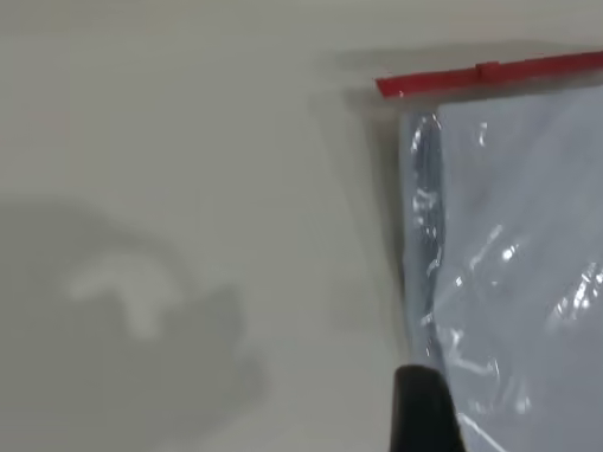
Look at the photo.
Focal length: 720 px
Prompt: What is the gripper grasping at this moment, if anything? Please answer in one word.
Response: Nothing

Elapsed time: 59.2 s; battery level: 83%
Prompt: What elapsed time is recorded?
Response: The recorded elapsed time is 59.2 s.

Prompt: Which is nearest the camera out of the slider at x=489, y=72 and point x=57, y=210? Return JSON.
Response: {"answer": "point x=57, y=210"}

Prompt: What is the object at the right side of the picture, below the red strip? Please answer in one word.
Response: Bag

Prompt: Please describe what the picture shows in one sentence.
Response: The picture shows a shiny plastic bag with a red strip along its top edge lying on a pale surface, with a dark gripper finger at the bottom and a shadow on the left.

